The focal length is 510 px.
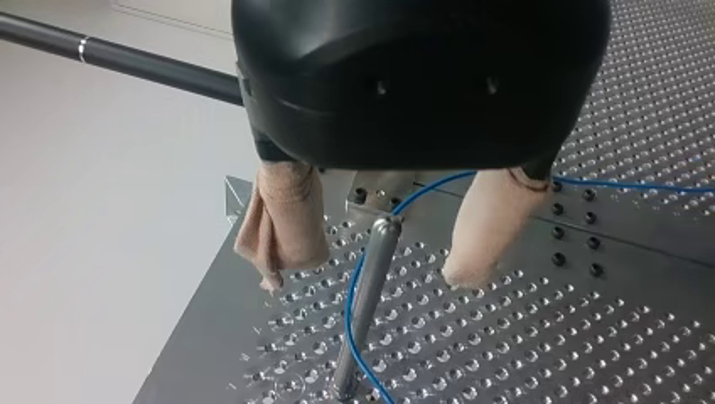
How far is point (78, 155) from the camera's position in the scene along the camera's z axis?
54.72 inches

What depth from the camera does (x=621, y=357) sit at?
366mm

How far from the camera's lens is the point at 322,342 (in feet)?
1.113

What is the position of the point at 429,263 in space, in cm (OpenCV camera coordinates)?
(5.1, 3.5, 39.6)

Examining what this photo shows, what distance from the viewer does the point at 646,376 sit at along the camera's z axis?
1.176 ft

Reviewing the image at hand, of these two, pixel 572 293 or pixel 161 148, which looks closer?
pixel 572 293

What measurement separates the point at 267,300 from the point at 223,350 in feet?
0.150

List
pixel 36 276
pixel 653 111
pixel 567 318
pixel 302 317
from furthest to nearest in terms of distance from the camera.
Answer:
1. pixel 36 276
2. pixel 653 111
3. pixel 567 318
4. pixel 302 317

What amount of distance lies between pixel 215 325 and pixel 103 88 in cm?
150.3

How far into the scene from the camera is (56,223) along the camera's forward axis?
1235mm

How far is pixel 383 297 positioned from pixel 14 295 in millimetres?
1051

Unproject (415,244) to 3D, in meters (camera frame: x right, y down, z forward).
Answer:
(0.042, 0.022, 0.409)

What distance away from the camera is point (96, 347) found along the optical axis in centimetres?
104.5

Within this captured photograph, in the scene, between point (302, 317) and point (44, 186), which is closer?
point (302, 317)

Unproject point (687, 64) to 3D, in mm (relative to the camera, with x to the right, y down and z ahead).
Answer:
(440, -209, 698)

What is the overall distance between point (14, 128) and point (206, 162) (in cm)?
53.2

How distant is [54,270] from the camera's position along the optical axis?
1.147 metres

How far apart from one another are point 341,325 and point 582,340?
6.88 inches

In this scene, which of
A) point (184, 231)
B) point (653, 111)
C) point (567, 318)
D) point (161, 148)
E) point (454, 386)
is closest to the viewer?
point (454, 386)

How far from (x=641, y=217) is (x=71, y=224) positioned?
122.6cm

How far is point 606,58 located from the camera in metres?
0.672

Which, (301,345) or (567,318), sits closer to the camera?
(301,345)

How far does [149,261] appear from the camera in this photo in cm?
120.5
